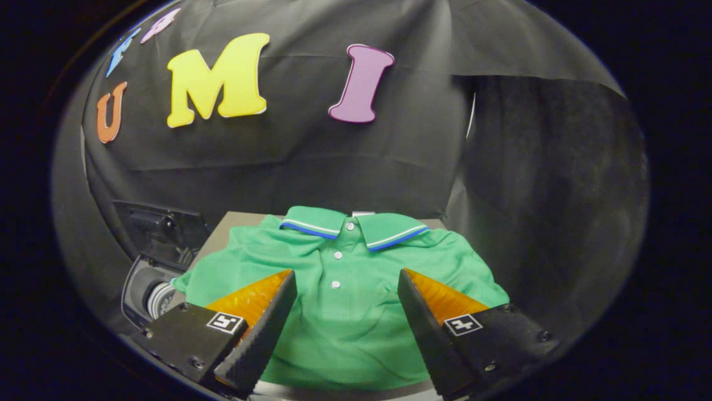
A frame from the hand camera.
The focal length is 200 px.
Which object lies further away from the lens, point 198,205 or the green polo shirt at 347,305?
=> point 198,205
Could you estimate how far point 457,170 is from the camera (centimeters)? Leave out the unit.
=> 59.5
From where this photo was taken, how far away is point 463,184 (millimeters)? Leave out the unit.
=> 587
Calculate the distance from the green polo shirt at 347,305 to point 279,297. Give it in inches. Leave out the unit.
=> 3.0
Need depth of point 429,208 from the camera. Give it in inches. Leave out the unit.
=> 26.2
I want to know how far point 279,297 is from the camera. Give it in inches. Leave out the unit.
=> 4.0
